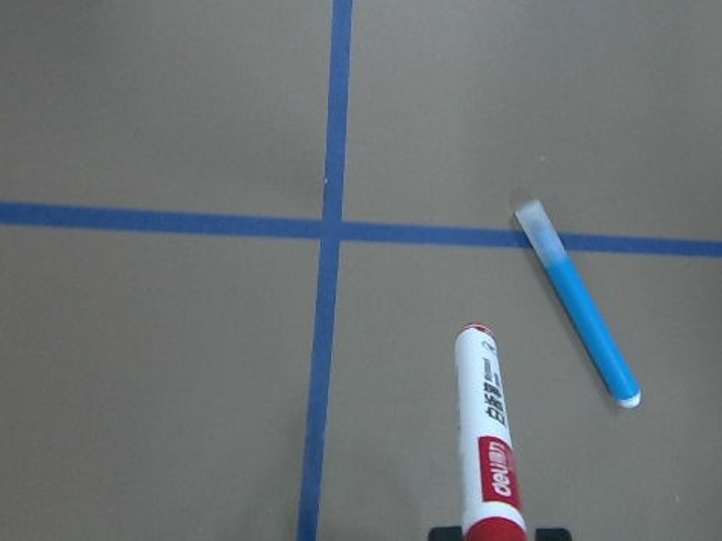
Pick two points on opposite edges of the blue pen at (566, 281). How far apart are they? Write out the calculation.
Actual size ≈ 13.7 cm
Endpoints: (525, 203), (633, 406)
Apparent size = √((633 − 525)² + (406 − 203)²) = 230 px
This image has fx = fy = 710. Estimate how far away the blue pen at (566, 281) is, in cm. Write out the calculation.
Depth = focal length × actual size ÷ apparent size = 710 × 13.7 ÷ 230 = 42.3 cm
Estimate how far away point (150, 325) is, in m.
0.337
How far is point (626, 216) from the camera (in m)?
0.428
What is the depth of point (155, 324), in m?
0.337
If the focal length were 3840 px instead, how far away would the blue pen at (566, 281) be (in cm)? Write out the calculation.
Depth = focal length × actual size ÷ apparent size = 3840 × 13.7 ÷ 230 = 228.7 cm
